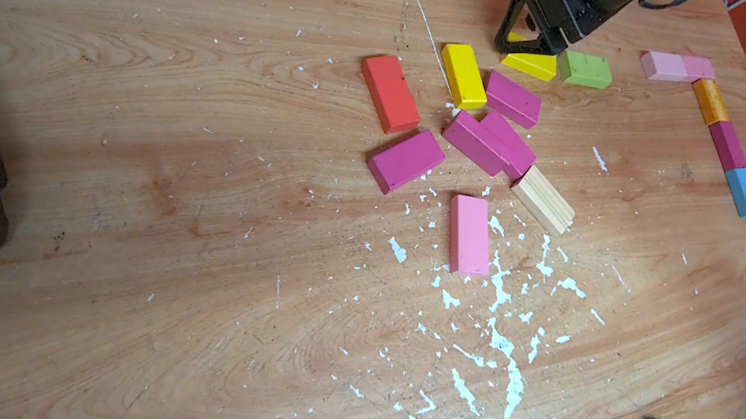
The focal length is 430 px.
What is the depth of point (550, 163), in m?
0.42
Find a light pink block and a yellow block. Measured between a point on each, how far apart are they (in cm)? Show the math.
Light pink block: at (469, 209), depth ≈ 35.1 cm
Yellow block: at (464, 80), depth ≈ 38.9 cm
Gap in the image plane ≈ 11.0 cm
Depth gap = 38.9 − 35.1 = 3.8 cm
Total distance = √(gap in the image plane² + depth gap²) = √(11.0² + 3.8²) = 11.6 cm
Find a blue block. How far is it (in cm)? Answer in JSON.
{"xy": [738, 177], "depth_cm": 52.0}
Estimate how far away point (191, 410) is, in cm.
24.9
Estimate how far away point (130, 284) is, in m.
0.26
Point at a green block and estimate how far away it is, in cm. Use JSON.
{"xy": [583, 69], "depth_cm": 45.7}
